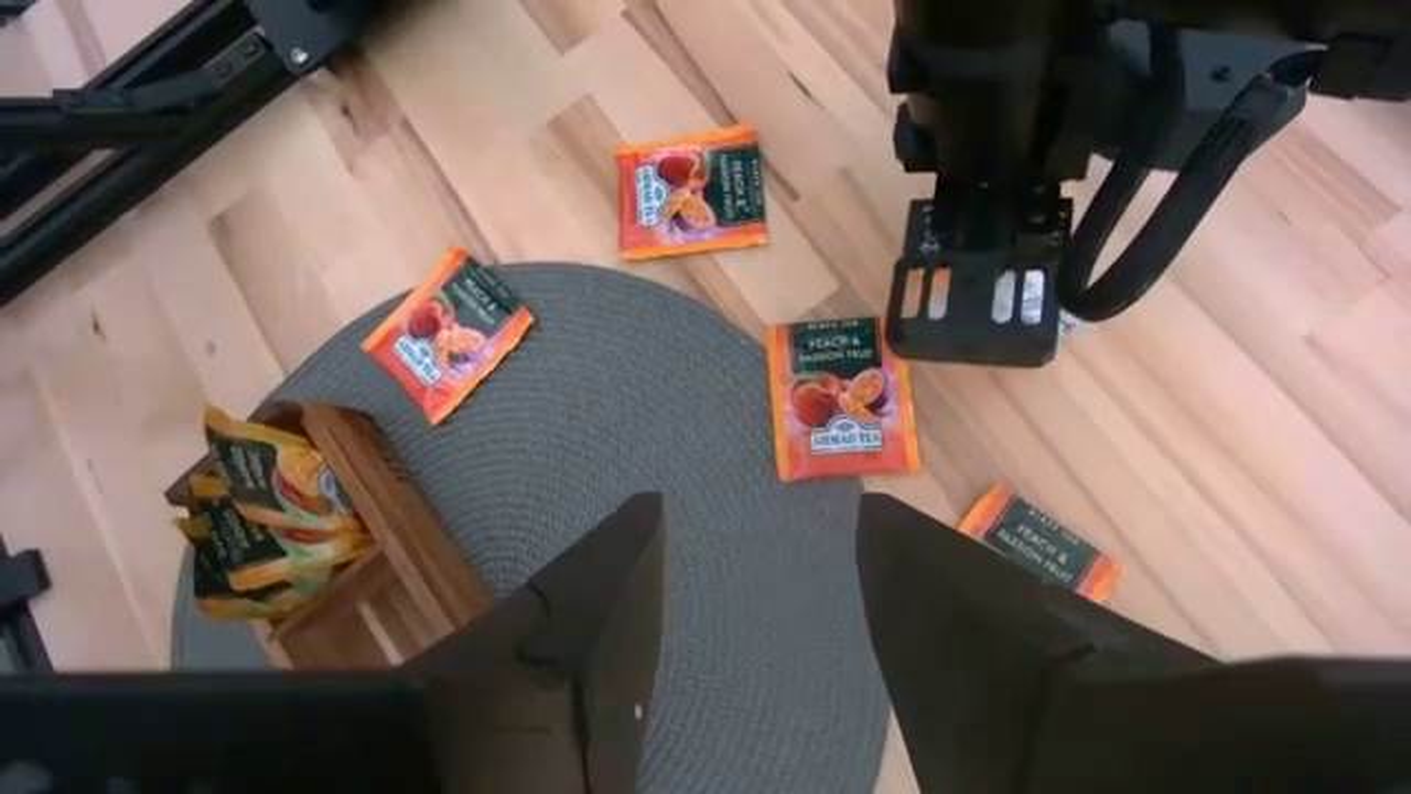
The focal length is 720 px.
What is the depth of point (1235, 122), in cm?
17.8
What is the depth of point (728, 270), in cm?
36.2
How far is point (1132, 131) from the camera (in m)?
0.209
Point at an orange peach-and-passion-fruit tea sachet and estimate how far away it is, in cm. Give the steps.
Pixel: (444, 340)
Endpoints: (402, 382), (500, 280)
Size in the image = √((500 − 402)² + (382 − 280)²) = 141 px
Actual size ≈ 7.5 cm
Depth = focal length × actual size / size in the image = 720 × 7.5 / 141 = 38.3 cm
